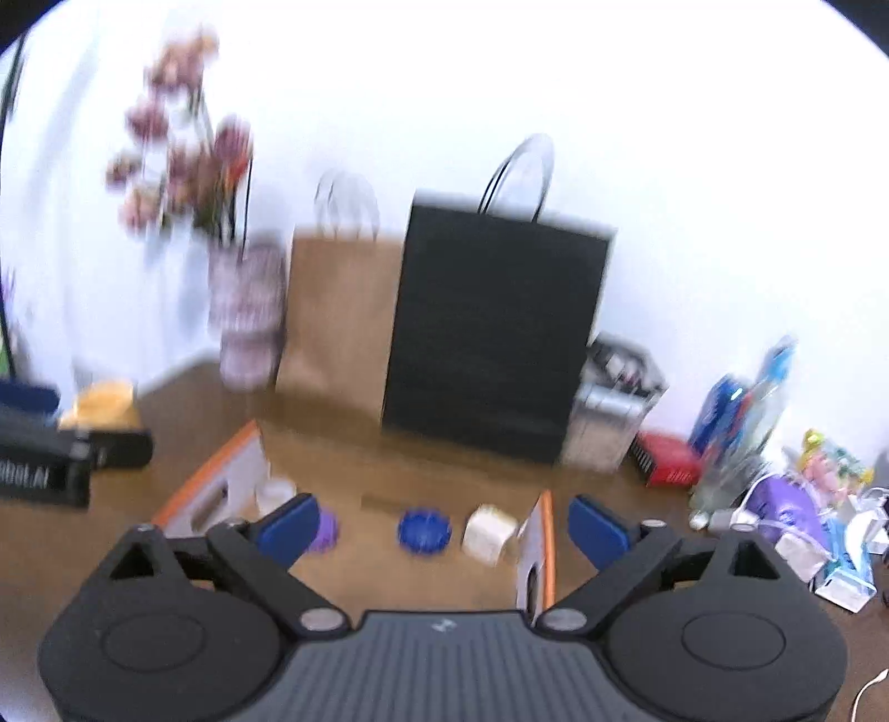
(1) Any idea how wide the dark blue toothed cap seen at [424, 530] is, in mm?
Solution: 56 millimetres.
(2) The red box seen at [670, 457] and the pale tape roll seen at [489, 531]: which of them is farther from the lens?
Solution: The red box.
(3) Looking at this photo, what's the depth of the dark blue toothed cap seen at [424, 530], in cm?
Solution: 40.7 centimetres.
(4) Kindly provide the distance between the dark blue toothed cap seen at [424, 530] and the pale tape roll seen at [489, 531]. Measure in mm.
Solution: 66 millimetres.
